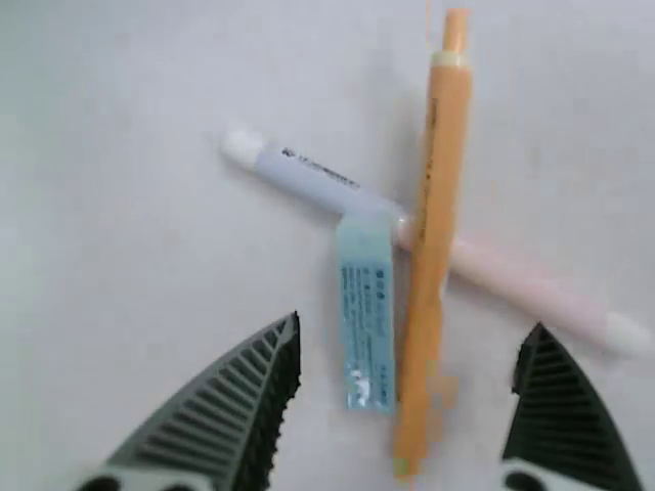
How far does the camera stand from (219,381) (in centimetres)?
10.1

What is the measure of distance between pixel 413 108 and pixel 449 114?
0.073ft

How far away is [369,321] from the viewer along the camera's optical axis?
154 mm

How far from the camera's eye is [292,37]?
165 mm

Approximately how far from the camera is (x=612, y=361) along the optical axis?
0.515 ft

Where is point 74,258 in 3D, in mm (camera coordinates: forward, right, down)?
(186, -101, 5)

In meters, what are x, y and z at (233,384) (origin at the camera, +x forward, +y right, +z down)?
(0.102, -0.021, 0.030)

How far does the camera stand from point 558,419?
9.2 centimetres

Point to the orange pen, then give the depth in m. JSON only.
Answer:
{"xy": [430, 236], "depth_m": 0.148}

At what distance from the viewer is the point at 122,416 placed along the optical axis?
7.45 inches

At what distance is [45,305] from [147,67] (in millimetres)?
104

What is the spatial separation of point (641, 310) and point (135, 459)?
6.17 inches

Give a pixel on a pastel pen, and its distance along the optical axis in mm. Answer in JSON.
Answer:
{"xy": [307, 174], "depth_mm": 164}

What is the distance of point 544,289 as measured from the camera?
0.153 meters

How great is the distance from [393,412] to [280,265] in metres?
0.068

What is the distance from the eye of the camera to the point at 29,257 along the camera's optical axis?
18.9 cm

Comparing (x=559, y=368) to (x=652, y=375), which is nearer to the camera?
(x=559, y=368)

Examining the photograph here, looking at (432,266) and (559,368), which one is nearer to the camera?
(559,368)
